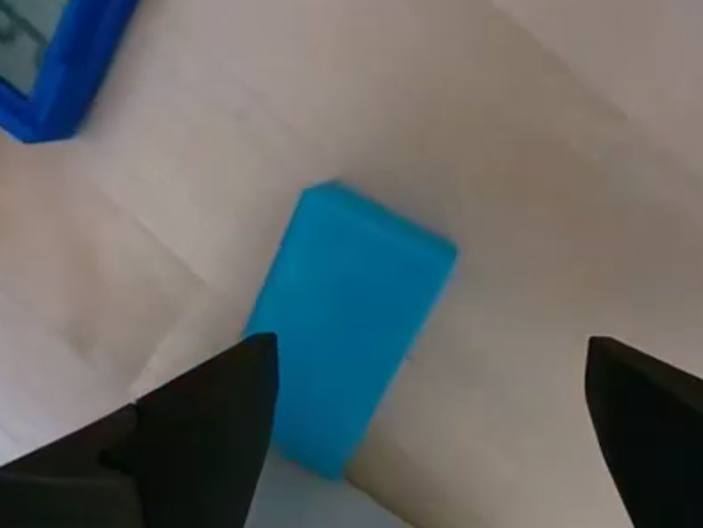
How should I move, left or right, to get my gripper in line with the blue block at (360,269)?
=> left
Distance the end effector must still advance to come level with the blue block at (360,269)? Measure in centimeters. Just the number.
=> 1.8
